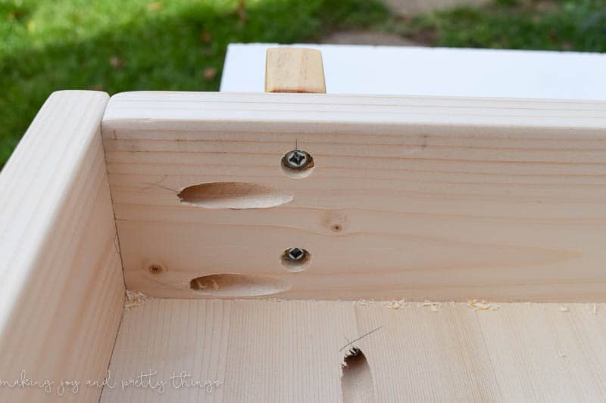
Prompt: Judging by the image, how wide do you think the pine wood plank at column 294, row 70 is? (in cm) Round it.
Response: Something like 2 cm.

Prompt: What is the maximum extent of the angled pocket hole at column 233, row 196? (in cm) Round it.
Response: 4 cm.

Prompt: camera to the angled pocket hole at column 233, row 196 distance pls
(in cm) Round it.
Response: That's 32 cm.

